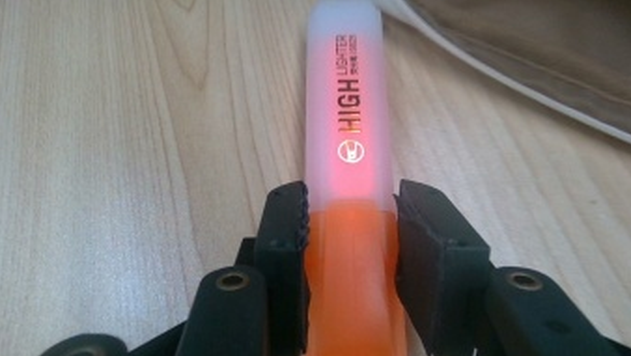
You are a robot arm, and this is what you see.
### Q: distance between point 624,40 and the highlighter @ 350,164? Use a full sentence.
Point 624,40 and the highlighter @ 350,164 sit about 111 mm from each other.

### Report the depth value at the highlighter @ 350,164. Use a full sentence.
From where the picture was taken, the highlighter @ 350,164 is about 95 mm away.

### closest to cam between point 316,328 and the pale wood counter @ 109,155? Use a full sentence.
When point 316,328 and the pale wood counter @ 109,155 are compared by distance to the camera, the closer is point 316,328.

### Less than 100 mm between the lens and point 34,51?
No

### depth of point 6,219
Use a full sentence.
Seen from the camera, point 6,219 lies at a depth of 132 mm.

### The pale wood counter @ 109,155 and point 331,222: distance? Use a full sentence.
The actual distance between the pale wood counter @ 109,155 and point 331,222 is close to 92 mm.

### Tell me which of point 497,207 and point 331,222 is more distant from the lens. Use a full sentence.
When point 497,207 and point 331,222 are compared by camera distance, the farther is point 497,207.

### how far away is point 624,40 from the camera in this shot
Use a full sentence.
The depth at point 624,40 is 134 mm.

